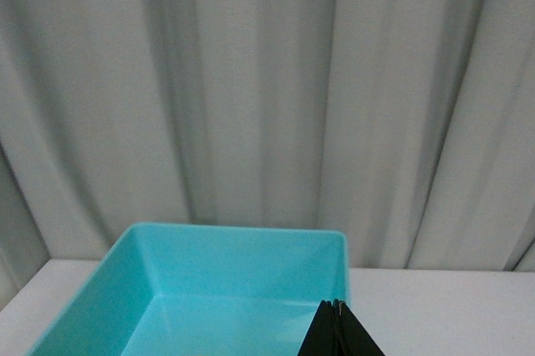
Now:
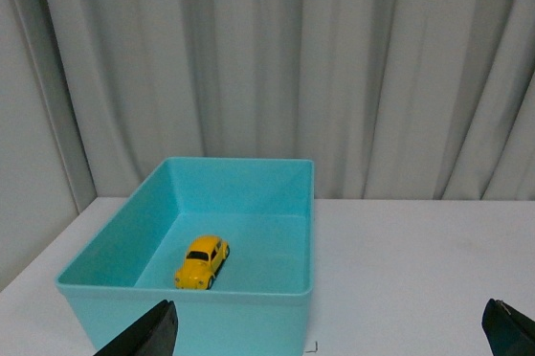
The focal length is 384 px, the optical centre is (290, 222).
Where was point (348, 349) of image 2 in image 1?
out of view
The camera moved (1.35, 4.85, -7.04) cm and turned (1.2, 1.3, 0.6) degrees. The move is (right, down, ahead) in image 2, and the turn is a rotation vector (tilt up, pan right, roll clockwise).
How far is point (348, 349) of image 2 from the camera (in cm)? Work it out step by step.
Match in image 1: out of view, so can't triangulate
Depth by eye ≈ 40.8 cm
